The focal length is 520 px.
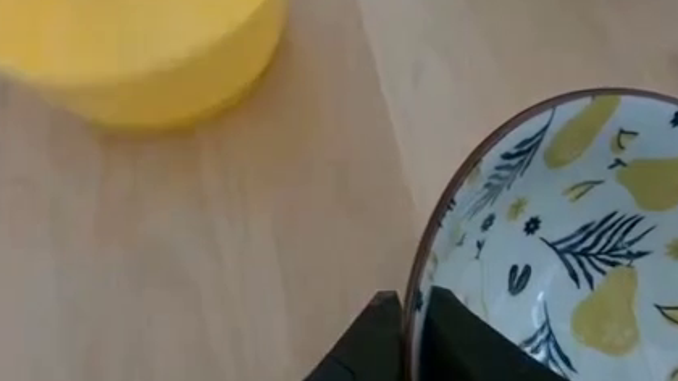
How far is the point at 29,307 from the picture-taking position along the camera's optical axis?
16.3 centimetres

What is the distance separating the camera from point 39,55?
194 millimetres

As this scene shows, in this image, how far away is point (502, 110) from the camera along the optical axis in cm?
19.1

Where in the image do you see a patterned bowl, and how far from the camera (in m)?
(641, 291), 0.134 m

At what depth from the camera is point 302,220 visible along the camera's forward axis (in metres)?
0.174

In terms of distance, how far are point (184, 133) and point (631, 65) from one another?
170 millimetres

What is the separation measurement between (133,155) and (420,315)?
0.443 feet

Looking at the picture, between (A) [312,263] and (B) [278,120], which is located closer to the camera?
(A) [312,263]

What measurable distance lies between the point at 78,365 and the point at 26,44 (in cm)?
11.5

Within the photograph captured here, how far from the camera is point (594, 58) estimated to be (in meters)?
0.200

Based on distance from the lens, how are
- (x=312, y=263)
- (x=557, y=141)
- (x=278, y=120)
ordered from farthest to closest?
1. (x=278, y=120)
2. (x=312, y=263)
3. (x=557, y=141)

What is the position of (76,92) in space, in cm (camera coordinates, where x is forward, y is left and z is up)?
(15.1, 7.4, 2.8)

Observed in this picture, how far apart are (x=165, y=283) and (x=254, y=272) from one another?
0.028 meters

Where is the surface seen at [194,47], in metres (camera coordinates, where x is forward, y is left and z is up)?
(0.151, 0.041, 0.040)

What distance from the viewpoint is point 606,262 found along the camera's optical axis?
0.134 m

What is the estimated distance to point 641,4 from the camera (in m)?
0.212

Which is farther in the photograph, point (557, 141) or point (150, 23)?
point (150, 23)

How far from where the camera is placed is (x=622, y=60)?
7.86 inches
